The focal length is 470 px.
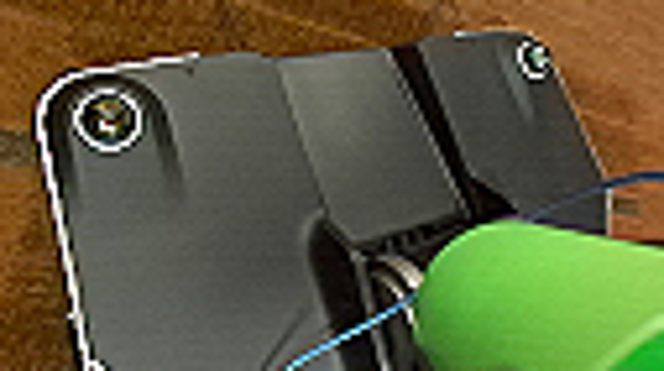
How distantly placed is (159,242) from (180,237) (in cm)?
1.7

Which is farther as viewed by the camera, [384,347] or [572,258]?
[384,347]

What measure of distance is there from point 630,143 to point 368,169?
2.898 feet

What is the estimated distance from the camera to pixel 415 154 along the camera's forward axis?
57.6cm

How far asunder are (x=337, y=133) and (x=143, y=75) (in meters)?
0.21

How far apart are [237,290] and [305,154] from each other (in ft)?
0.48

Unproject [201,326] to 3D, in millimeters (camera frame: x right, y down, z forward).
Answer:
(-109, 118, 406)

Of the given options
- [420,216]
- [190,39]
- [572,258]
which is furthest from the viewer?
[190,39]

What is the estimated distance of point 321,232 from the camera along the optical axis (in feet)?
1.49

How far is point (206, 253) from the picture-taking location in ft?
1.38

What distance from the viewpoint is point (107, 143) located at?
1.380ft

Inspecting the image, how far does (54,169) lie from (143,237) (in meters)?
0.09

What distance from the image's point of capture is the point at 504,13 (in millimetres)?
1015

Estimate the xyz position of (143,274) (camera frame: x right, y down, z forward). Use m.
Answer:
(-0.156, 0.074, 0.404)

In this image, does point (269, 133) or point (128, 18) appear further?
point (128, 18)

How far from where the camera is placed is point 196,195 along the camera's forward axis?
0.43 meters

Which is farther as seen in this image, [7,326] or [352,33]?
[352,33]

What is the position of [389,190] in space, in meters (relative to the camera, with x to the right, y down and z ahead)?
(0.066, 0.006, 0.544)

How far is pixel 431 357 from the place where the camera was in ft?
0.48

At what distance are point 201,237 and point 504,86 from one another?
17.33 inches

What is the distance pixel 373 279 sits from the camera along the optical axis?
42.1 cm

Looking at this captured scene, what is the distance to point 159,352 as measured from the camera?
393mm

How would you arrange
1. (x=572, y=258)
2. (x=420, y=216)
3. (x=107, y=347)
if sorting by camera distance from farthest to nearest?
(x=420, y=216) → (x=107, y=347) → (x=572, y=258)
